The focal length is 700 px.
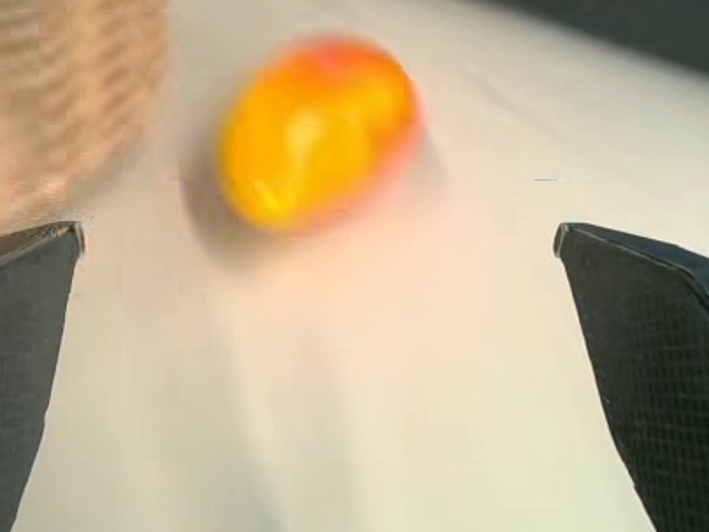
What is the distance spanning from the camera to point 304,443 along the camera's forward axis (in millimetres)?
197

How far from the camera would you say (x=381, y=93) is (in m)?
0.25

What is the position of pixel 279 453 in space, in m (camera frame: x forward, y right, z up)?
(0.193, -0.021, -0.051)

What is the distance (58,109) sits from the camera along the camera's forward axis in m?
0.19

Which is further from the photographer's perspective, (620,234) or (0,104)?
(0,104)

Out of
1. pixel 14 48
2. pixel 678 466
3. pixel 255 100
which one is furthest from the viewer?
pixel 255 100

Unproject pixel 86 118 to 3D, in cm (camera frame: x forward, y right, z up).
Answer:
(20.5, -8.3, 4.6)

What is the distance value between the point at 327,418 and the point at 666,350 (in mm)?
135

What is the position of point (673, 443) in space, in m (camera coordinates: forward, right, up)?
(0.080, 0.034, -0.019)

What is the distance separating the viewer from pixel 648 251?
3.36 inches

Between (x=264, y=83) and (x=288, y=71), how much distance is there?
0.01 meters

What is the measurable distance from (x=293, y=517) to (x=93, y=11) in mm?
149

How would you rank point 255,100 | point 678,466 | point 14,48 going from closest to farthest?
1. point 678,466
2. point 14,48
3. point 255,100

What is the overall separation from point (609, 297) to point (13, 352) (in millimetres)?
73

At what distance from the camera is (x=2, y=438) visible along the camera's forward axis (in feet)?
0.23

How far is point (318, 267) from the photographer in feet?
0.80

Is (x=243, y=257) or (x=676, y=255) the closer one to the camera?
(x=676, y=255)

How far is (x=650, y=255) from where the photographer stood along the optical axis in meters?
0.08

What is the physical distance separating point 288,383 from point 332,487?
3.3 centimetres

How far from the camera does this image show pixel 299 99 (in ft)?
0.74

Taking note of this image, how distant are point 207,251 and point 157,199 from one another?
0.03 meters

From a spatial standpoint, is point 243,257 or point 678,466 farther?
point 243,257

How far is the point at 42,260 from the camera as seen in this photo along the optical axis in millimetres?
84
